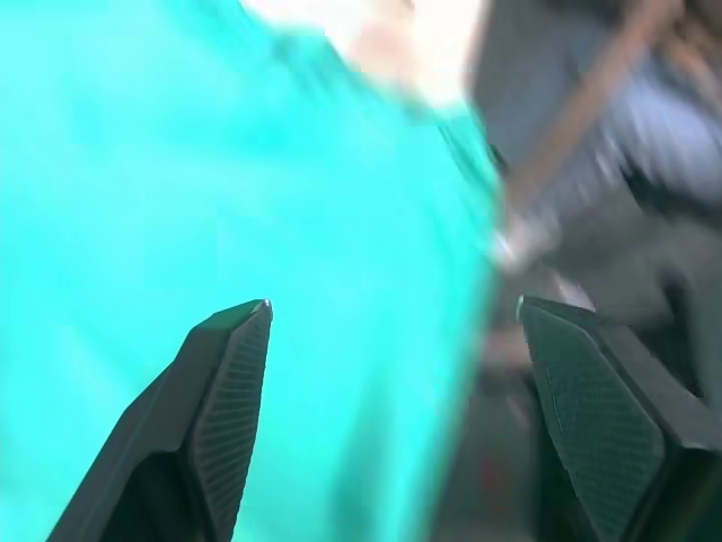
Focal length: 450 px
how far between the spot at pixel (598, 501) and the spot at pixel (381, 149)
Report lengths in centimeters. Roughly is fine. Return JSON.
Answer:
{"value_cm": 21}
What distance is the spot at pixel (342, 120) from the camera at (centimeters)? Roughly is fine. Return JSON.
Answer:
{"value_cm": 26}
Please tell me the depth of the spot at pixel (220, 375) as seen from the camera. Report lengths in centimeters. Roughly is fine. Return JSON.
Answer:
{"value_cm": 7}
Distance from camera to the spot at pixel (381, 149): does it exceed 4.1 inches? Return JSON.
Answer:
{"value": true}
